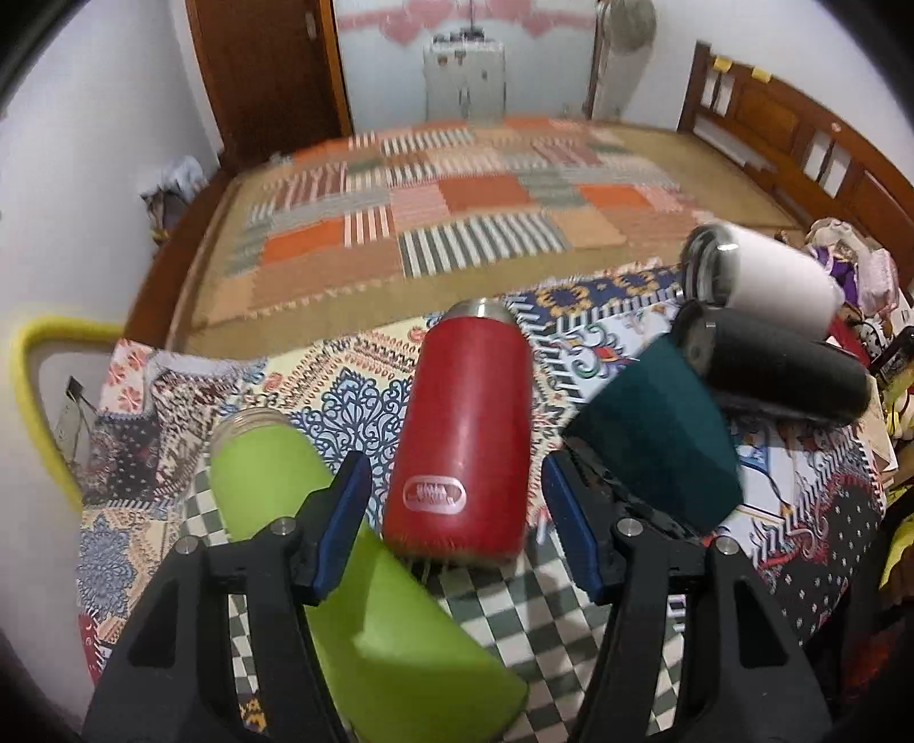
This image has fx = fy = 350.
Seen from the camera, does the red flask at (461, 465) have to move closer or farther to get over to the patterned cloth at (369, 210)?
Farther.
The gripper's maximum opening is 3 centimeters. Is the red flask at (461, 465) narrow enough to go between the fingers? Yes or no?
No.
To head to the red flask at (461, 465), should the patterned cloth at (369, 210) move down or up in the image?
Down.
